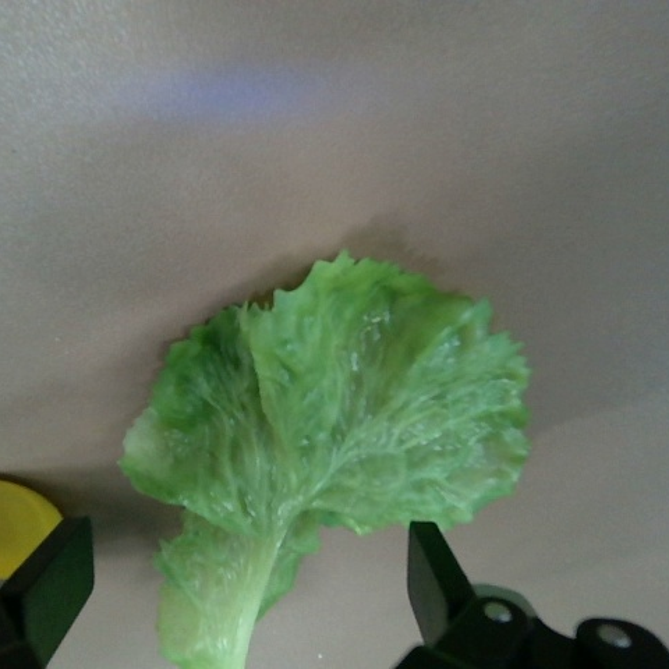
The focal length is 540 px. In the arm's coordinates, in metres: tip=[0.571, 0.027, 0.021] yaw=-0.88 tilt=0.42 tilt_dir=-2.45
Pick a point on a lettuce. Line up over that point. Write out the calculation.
Lettuce: pixel (353, 403)
Where the gripper would land: (255, 532)
Offset right in the image: about 0.029 m
Offset up in the image: about 0.041 m
Image right, in the arm's axes = (cos(yaw), sin(yaw)) = (cos(-0.88), sin(-0.88)) = (0.637, -0.771)
Image up, in the arm's axes = (-sin(yaw), cos(yaw)) = (0.771, 0.637)
Move = offset right * image right + offset up * image up = 0.029 * (0.637, -0.771) + 0.041 * (0.771, 0.637) = (0.050, 0.004) m
New position = tip + move = (0.571, 0.027) + (0.050, 0.004) = (0.621, 0.031) m
Length of the move = sqrt(0.050^2 + 0.004^2) = 0.050 m
Lined up to begin with (within 0.02 m)? 0.050 >= 0.02, so no
